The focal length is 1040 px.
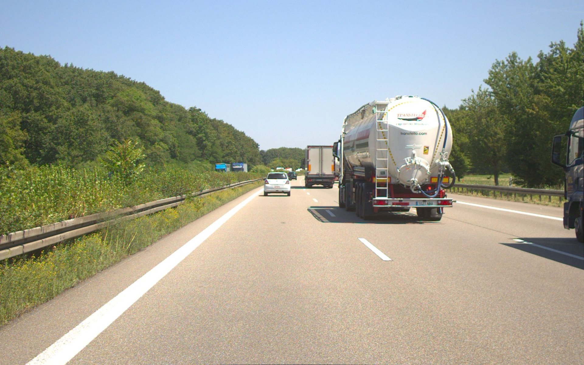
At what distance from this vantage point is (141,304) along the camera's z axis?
11.7m

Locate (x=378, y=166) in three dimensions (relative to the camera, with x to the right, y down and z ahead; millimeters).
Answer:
(2676, -365, 31493)

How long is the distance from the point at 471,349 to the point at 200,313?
10.9 ft

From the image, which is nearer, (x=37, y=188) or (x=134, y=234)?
(x=37, y=188)

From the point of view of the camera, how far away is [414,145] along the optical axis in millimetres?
29436

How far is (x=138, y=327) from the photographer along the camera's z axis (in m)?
10.1

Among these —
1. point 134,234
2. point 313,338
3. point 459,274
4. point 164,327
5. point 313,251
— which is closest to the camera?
point 313,338

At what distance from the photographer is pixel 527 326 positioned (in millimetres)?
10336

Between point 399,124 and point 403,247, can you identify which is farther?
point 399,124

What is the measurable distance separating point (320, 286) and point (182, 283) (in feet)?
6.07

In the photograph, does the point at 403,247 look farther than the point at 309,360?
Yes

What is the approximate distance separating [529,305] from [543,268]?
189 inches

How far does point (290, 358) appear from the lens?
27.7 feet

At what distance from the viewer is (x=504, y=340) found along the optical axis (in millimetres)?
9484

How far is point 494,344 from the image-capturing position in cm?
923

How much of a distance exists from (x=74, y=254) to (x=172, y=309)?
478cm

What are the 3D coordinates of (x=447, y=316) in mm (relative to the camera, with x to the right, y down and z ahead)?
(1643, 1426, 10868)

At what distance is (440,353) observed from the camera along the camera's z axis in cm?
867

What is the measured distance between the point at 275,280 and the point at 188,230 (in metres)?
11.7

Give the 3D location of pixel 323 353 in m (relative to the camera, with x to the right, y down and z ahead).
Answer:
(0.28, 1.45, 8.69)

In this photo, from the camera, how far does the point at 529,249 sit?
811 inches

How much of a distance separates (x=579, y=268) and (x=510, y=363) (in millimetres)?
8687

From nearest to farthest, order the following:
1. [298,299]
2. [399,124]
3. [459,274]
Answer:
[298,299], [459,274], [399,124]
